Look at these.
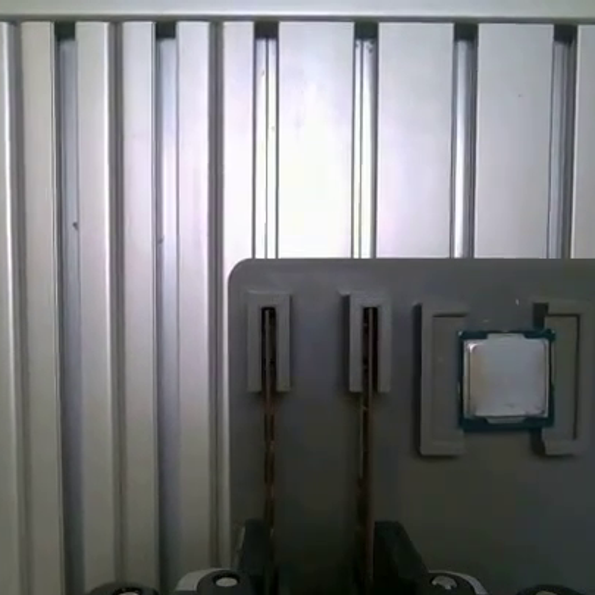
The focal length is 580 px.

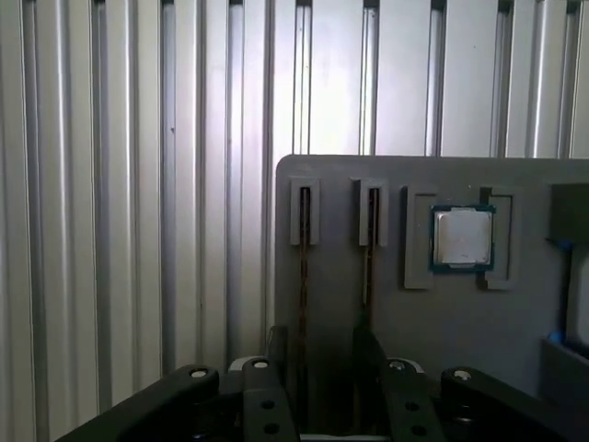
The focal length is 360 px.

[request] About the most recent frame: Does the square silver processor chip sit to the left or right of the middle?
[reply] right
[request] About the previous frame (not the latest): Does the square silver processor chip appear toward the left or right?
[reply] right
